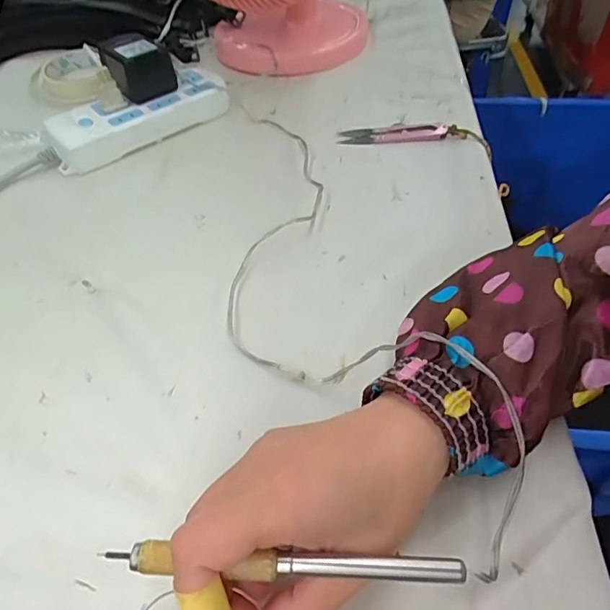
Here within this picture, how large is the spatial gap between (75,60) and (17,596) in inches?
24.11

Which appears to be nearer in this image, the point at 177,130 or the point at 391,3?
the point at 177,130

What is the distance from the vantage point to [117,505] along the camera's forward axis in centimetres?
26.5

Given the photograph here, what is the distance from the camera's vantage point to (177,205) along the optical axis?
0.437 meters

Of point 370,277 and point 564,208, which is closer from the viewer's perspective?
point 370,277

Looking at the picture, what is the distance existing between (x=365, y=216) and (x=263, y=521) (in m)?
0.274

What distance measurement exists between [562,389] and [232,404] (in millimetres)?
182

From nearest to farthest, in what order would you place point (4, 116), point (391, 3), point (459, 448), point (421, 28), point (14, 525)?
point (459, 448)
point (14, 525)
point (4, 116)
point (421, 28)
point (391, 3)

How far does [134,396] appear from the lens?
1.015 feet

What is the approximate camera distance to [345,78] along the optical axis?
55.4 cm

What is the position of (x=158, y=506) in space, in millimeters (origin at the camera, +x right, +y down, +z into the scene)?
(-78, 107, 264)

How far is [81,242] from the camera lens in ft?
1.320

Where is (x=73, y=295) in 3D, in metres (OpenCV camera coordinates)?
(-0.171, -0.007, 0.367)

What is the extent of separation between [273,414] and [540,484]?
5.76 inches

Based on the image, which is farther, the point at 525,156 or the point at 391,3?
the point at 525,156

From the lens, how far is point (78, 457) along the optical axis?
283 millimetres

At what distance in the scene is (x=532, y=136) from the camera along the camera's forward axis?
3.724ft

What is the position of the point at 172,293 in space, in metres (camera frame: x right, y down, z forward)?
(-0.096, -0.008, 0.362)

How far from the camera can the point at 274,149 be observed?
1.610 ft

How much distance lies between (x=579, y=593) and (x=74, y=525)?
0.245 meters

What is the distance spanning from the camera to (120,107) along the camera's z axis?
19.66 inches

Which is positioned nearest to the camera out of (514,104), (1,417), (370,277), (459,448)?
(459,448)

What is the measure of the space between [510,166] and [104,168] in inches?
40.76
